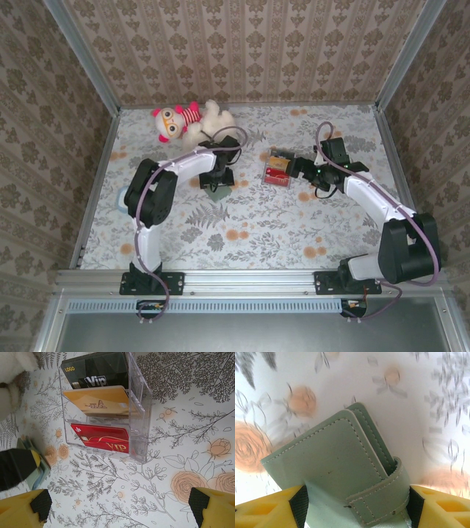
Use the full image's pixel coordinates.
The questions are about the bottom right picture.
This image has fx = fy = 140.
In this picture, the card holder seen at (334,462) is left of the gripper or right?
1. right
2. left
2.
